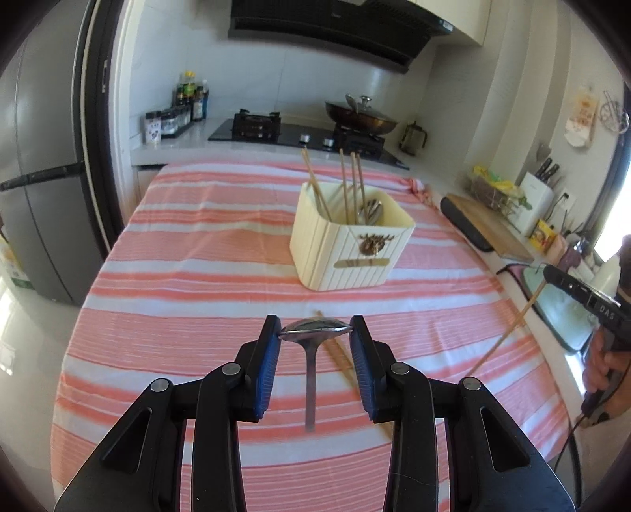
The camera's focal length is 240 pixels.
The spot at (366, 206) is at a depth of 0.416 m.
The spot at (332, 249) is at a depth of 0.318 m.
The spot at (193, 104) is at a depth of 0.831 m.
The spot at (445, 177) is at a depth of 0.963 m.
The spot at (128, 182) is at a depth of 0.571 m.
The spot at (277, 132) is at a depth of 0.823 m.
